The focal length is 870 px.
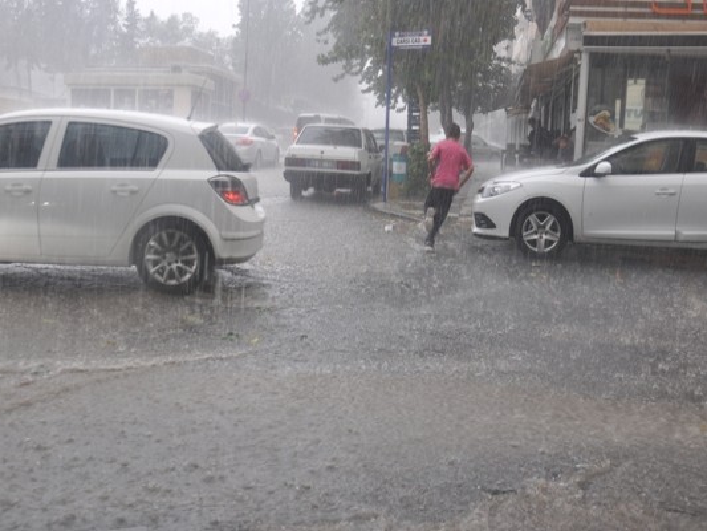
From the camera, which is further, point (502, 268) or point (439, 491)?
point (502, 268)

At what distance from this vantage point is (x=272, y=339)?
680 centimetres

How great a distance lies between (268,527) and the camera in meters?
3.66

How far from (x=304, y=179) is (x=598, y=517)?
51.0 feet

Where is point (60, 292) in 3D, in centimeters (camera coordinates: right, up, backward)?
(-277, -26, -818)

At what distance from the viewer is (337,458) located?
14.5 ft

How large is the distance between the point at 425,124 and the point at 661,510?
1844cm

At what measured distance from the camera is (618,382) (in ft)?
19.4

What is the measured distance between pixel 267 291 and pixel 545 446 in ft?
14.7

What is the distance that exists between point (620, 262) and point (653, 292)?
6.84 feet

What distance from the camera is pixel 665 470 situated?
14.3ft

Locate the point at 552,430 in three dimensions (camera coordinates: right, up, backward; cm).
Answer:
(111, -92, -490)

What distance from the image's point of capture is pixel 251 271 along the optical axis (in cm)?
977

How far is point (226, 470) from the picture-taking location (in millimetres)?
4219

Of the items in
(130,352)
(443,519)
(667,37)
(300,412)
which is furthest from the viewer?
(667,37)

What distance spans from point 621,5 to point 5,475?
718 inches

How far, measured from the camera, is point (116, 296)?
807 centimetres

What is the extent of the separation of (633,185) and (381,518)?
778cm

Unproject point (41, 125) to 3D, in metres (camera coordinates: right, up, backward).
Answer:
(-2.92, 1.31, -8.10)

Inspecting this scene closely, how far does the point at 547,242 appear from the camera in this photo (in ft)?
35.7

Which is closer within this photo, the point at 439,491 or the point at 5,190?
the point at 439,491

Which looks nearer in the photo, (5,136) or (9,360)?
(9,360)

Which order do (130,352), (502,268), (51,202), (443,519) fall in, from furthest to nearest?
(502,268)
(51,202)
(130,352)
(443,519)
